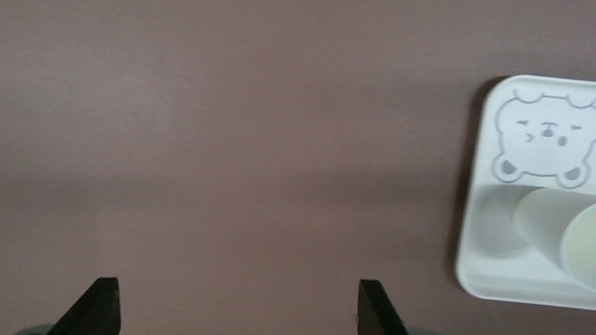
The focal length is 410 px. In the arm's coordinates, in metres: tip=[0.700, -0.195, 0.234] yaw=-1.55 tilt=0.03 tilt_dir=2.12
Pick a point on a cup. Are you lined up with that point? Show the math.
Cup: at (555, 219)
Where the gripper would land: (259, 185)
Offset right in the picture ≈ 0.248 m
Offset up in the picture ≈ -0.018 m
Picture right, in the arm's axes = (cos(yaw), sin(yaw)) = (cos(-1.55), sin(-1.55)) = (0.021, -1.000)
Picture up, in the arm's axes = (-sin(yaw), cos(yaw)) = (1.000, 0.021)
Move = offset right × picture right + offset up × picture up = 0.248 × (0.021, -1.000) + (-0.018) × (1.000, 0.021) = (-0.013, -0.248) m
Goal = tip + move = (0.700, -0.195) + (-0.013, -0.248) = (0.687, -0.443) m
Distance to move = √((-0.013)² + (-0.248)²) = 0.248 m
Lined up (within 0.02 m)? 0.248 ≥ 0.02, so no
